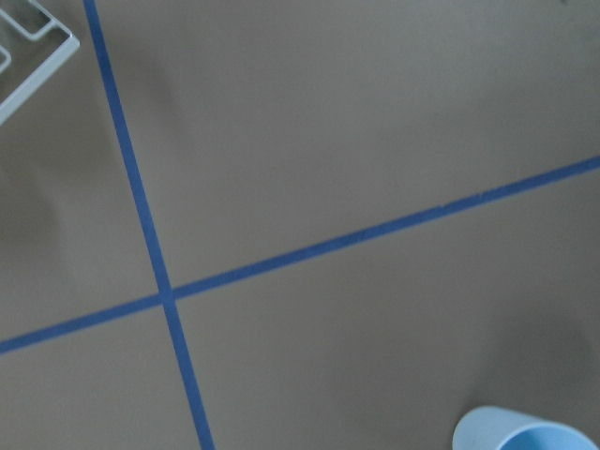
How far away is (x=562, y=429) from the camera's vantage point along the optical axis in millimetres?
281

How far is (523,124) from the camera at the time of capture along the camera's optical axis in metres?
0.37

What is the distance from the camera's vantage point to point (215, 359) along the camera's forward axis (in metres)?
0.34

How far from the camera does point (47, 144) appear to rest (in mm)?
367

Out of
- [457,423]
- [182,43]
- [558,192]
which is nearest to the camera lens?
[457,423]

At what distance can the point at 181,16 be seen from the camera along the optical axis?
0.39 m

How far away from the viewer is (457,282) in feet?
1.14

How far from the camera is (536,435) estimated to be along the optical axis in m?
0.30

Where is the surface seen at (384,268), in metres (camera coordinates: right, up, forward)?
(0.067, -0.033, 0.349)

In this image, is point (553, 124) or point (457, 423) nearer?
point (457, 423)

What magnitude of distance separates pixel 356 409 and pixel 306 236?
5.45 inches

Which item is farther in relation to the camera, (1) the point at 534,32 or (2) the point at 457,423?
(1) the point at 534,32

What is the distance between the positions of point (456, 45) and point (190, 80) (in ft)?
0.76

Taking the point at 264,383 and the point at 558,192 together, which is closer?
the point at 264,383

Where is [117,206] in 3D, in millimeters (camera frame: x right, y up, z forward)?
(-150, 17, 358)

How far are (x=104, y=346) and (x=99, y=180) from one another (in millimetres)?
134

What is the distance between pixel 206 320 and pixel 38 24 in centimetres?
29.8

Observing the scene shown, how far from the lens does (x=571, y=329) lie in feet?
1.12

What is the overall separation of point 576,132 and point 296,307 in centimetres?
27.6

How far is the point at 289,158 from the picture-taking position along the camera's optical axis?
0.36 meters

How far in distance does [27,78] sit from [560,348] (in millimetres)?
490

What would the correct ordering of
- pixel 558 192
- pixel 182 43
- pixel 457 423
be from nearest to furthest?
1. pixel 457 423
2. pixel 558 192
3. pixel 182 43

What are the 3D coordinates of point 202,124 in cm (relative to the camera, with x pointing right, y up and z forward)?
(-8.2, 8.7, 36.9)
